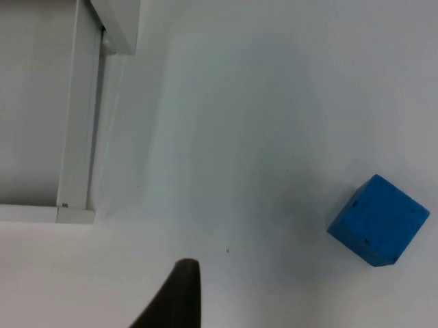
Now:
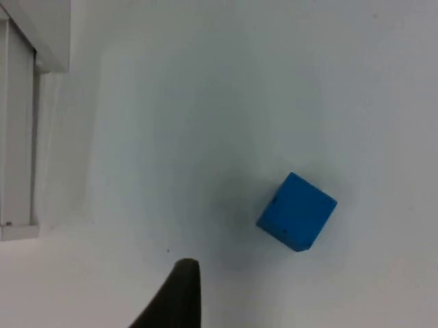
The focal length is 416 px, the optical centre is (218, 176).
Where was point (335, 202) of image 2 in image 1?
[428, 212]
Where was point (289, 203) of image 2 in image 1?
[372, 209]
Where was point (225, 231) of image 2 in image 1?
[291, 235]
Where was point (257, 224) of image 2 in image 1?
[329, 231]
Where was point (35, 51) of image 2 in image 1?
[103, 29]
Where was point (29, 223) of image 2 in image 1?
[85, 208]
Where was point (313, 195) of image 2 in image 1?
[402, 202]
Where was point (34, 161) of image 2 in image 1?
[94, 145]
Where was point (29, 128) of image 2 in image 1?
[91, 109]
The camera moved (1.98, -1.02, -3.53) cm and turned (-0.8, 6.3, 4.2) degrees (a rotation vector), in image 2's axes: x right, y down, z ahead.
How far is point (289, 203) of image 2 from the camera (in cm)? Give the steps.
Match in image 1: (372, 209)
Lens distortion: small
With the camera's turn undone = (372, 209) rotated by (0.8, -6.3, -4.2) degrees = (323, 193)
Disparity in x = 323 - 289 = 34 px
Pixels from centre = 323 - 218 = 105 px
Depth = (focal length * move right - pixels from centre * move ahead) / disparity = (416 * 1.98 - 105 * (-3.53)) / 34 = (823.68 - (-370.65)) / 34 = 1194.33 / 34 = 35.1 cm
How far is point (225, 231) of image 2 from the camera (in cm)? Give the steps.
Match in image 1: (291, 235)
Lens distortion: small
With the camera's turn undone = (291, 235) rotated by (0.8, -6.3, -4.2) degrees = (248, 225)
Disparity in x = 248 - 225 = 23 px
Pixels from centre = 248 - 218 = 30 px
Depth = (focal length * move right - pixels from centre * move ahead) / disparity = (416 * 1.98 - 30 * (-3.53)) / 23 = (823.68 - (-105.9)) / 23 = 929.58 / 23 = 40.4 cm
